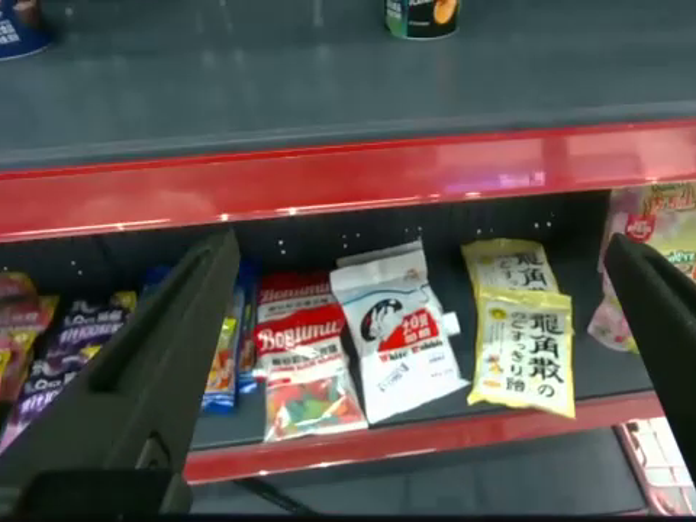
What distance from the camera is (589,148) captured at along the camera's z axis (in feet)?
0.934

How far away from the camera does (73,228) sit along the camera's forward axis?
294 millimetres

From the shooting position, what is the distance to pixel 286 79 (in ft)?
1.134

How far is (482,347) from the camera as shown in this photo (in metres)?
0.626

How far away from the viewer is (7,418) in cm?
63.1

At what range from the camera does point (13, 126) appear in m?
0.317

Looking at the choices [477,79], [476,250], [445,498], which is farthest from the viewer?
[445,498]

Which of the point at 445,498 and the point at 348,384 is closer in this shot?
the point at 348,384

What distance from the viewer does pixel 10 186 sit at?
0.941ft

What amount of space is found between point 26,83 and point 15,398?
0.464 meters

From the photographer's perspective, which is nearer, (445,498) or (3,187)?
(3,187)

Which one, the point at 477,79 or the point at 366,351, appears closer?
the point at 477,79

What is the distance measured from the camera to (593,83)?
0.308 meters

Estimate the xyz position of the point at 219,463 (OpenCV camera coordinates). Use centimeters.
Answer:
(-15.5, 24.7, 58.7)

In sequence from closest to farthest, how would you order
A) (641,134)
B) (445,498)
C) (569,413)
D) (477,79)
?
(641,134) < (477,79) < (569,413) < (445,498)

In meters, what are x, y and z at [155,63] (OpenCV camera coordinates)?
(-0.146, -0.152, 0.380)

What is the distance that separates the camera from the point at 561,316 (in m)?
0.648

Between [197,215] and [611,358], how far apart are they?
585mm

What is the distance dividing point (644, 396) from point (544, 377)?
0.142 m

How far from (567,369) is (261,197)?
484 mm

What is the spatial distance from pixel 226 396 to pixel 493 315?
0.372 meters

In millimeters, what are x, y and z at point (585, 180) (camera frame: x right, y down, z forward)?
(151, -51, 291)

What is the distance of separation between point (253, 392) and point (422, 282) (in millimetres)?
273
